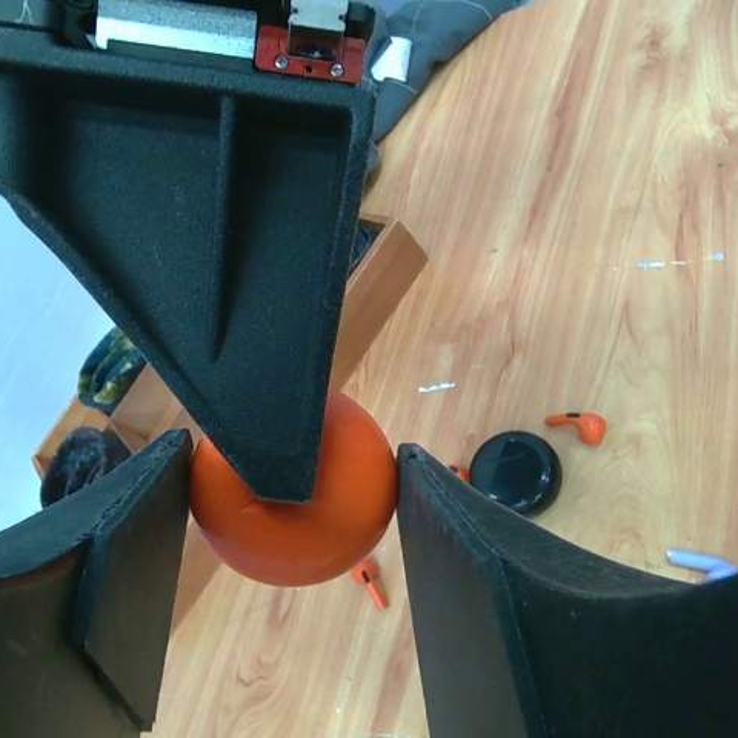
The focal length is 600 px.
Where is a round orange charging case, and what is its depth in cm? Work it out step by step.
Pixel: (282, 545)
Edge pixels: (204, 531), (393, 463)
Span in pixels = sqrt((393 - 204)^2 + (531 - 463)^2) = 201 px
Physical span: about 4.6 cm
Depth = focal length * physical span / span in pixels = 600 * 4.6 / 201 = 13.7 cm
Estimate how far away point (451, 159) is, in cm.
49.4
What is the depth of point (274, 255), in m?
0.115
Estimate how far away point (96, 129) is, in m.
0.109
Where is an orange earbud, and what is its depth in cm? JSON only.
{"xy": [589, 423], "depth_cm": 31.2}
